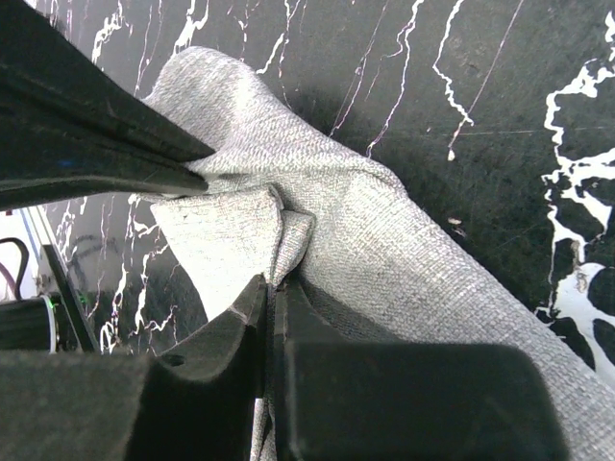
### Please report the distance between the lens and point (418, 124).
approx. 4.7 inches

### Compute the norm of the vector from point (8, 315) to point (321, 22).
approx. 14.5 inches

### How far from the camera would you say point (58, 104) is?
approx. 3.2 inches

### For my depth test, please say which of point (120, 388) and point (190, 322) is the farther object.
point (190, 322)

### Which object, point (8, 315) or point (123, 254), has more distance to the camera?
point (8, 315)

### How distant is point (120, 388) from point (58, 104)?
approx. 2.8 inches

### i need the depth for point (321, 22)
approx. 5.8 inches

